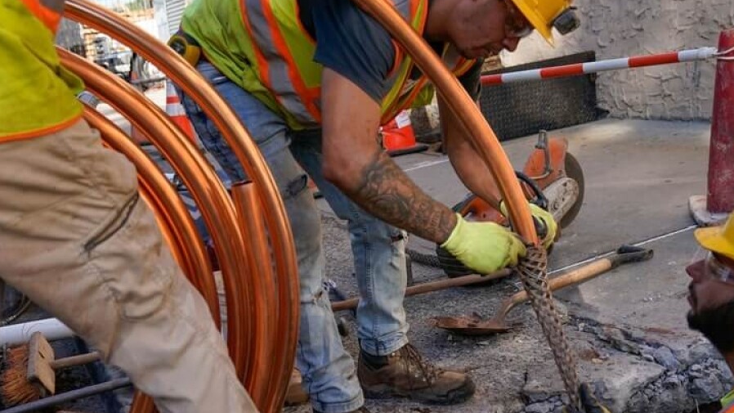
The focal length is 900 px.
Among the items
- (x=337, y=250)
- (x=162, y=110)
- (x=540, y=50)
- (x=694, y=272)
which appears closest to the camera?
(x=694, y=272)

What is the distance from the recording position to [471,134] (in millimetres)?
2447

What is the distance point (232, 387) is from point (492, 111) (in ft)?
20.7

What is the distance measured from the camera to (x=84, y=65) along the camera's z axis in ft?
8.07

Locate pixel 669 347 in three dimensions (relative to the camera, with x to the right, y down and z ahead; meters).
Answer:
(1.07, 0.50, 3.17)

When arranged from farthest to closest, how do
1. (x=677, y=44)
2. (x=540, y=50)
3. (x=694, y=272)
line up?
1. (x=540, y=50)
2. (x=677, y=44)
3. (x=694, y=272)

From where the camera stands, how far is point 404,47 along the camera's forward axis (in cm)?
233

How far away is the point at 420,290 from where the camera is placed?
154 inches

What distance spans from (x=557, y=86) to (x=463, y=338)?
5.06 m

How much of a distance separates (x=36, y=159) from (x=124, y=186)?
19 cm

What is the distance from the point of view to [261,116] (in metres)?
2.68

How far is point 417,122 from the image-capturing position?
8.44m

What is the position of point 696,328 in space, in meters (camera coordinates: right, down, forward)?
(0.77, 0.29, 2.09)

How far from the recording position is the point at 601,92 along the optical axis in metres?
8.26

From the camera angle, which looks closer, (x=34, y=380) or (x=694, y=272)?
(x=694, y=272)

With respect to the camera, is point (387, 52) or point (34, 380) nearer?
point (387, 52)

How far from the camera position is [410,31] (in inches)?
89.8

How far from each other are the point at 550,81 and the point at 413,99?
553 cm

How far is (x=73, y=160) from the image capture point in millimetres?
1572

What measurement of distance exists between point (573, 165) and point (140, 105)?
9.51 ft

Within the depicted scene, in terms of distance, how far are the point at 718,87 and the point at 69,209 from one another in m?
4.01

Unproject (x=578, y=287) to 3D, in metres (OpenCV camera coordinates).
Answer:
(0.93, 0.36, 3.96)

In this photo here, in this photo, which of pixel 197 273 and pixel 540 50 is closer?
pixel 197 273
